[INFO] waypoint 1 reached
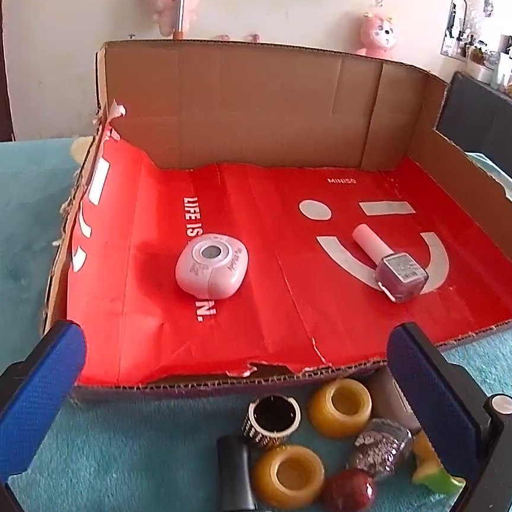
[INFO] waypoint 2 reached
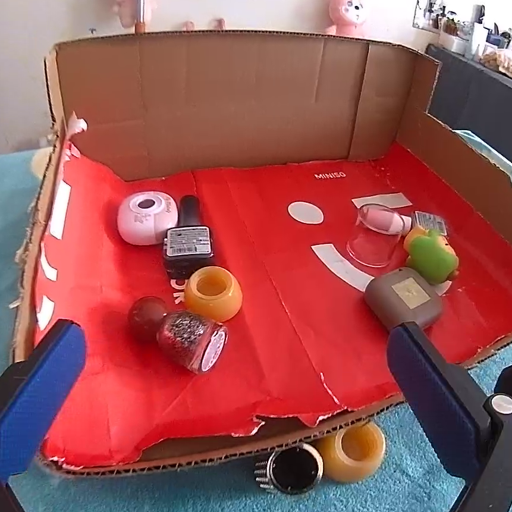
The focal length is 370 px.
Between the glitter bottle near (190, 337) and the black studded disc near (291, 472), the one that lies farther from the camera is the glitter bottle.
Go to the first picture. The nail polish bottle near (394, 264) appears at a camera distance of 10 in.
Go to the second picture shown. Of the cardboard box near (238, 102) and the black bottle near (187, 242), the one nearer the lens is the black bottle.
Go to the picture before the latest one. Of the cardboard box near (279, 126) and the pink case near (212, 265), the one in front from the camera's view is the pink case.
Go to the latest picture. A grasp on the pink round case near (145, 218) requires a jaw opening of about 2 in.
